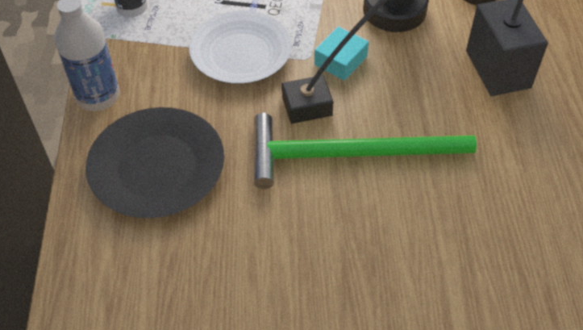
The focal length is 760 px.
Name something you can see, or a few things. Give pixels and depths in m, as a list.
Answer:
- bottle (85, 56): 1.005 m
- plate (155, 162): 1.030 m

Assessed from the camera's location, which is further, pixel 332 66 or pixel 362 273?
pixel 332 66

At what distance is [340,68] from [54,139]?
1374 millimetres

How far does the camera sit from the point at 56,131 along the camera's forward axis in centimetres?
226.0

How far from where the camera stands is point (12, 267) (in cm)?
174.4

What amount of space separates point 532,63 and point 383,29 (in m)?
0.238

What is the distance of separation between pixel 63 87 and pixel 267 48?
4.544 feet

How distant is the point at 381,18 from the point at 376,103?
154 mm

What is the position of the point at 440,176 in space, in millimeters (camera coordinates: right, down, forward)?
(201, 15, 1018)

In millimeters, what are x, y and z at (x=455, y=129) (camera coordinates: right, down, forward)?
(231, -50, 1066)

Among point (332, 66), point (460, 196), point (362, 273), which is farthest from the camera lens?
point (332, 66)

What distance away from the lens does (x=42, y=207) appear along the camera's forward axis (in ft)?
6.501

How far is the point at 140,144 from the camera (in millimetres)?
1048

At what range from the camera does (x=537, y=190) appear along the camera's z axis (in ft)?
3.293

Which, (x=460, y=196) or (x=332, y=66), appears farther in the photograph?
(x=332, y=66)

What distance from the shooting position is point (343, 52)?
1.111m

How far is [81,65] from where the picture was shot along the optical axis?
1015mm

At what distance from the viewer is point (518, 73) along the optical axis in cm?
107.0
